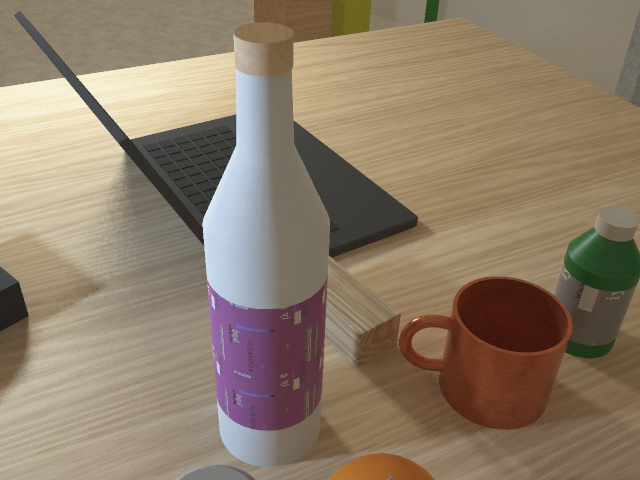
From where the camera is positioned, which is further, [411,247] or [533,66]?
[533,66]

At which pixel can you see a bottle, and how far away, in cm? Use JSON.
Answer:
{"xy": [599, 281], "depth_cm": 54.4}

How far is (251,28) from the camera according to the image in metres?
0.35

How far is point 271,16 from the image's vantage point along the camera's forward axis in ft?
9.66

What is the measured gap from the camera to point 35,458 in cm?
49.3

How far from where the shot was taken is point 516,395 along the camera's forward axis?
19.84 inches

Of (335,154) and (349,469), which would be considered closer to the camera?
(349,469)

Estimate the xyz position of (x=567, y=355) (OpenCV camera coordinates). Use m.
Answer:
(0.212, 0.099, 0.593)

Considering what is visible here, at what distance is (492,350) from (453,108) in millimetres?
567

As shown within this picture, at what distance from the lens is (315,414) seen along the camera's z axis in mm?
491

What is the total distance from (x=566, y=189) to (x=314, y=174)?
0.973 ft

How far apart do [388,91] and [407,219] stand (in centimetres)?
35.2

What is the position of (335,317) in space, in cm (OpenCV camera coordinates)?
(1.3, 6.4, 57.3)

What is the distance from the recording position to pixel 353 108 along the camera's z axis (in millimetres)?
972

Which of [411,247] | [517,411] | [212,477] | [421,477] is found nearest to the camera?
[212,477]

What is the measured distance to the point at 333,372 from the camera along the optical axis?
568mm

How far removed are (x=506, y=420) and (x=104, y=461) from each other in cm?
29.5

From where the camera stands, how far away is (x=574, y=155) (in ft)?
2.89
